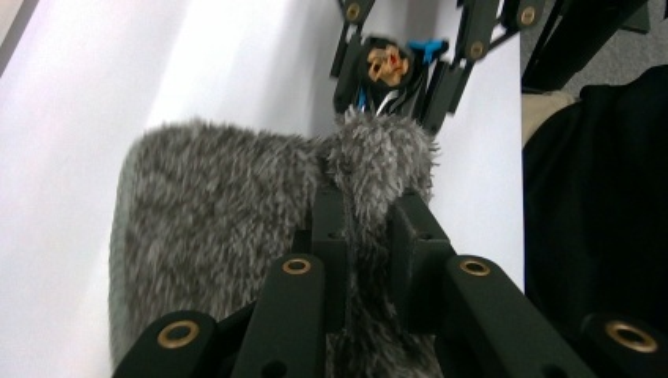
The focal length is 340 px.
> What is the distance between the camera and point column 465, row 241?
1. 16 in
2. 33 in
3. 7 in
3.
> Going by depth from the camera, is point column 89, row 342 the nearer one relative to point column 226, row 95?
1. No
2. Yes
2.
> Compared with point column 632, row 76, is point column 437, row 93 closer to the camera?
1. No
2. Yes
2.
